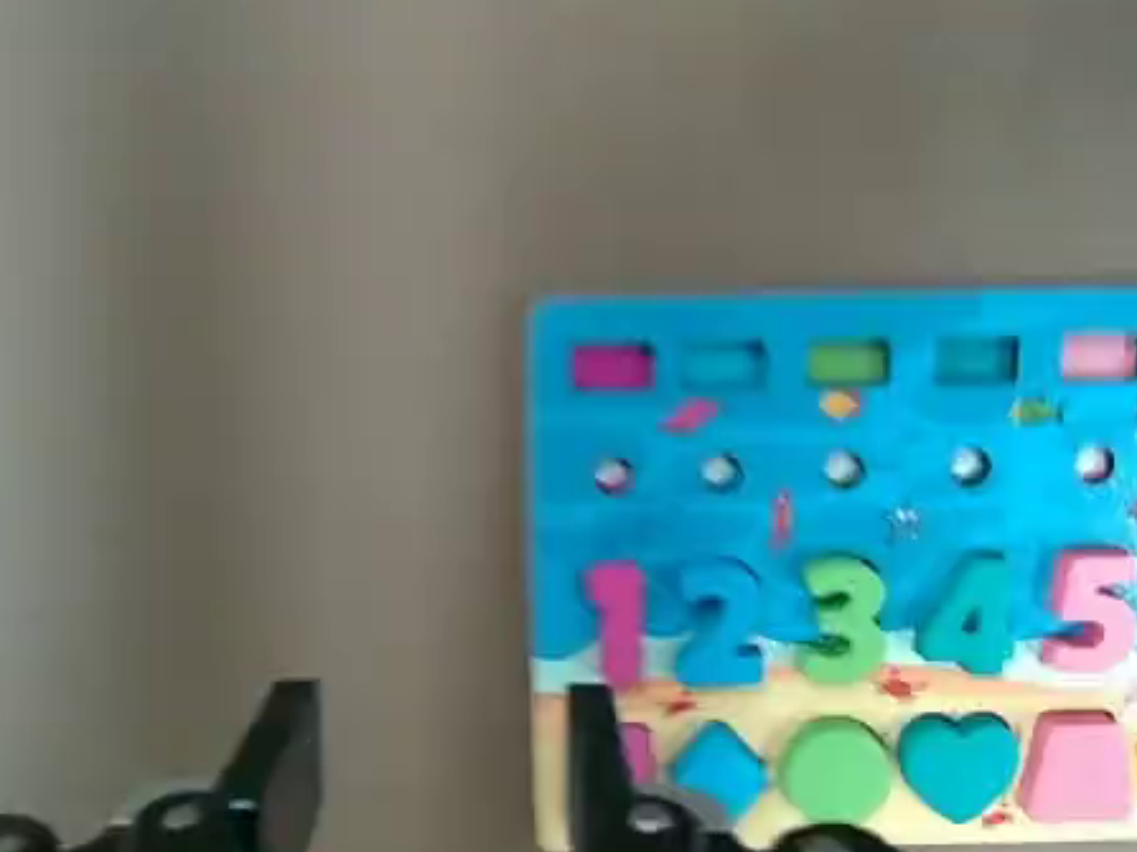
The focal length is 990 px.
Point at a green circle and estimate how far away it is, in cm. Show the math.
Position in the image: (835, 764)
Edge pixels: (782, 770), (891, 770)
Apparent span = 891 - 782 = 109 px
Real span ~ 3.4 cm
Depth = focal length * real span / apparent span = 990 * 3.4 / 109 = 30.9 cm
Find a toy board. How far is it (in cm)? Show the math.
Position in the image: (909, 563)
Edge pixels: (915, 291), (924, 840)
Apparent span = sqrt((924 - 915)**2 + (840 - 291)**2) = 549 px
Real span ~ 17.6 cm
Depth = focal length * real span / apparent span = 990 * 17.6 / 549 = 31.7 cm
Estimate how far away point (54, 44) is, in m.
0.286
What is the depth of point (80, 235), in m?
0.294
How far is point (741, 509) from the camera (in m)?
0.299
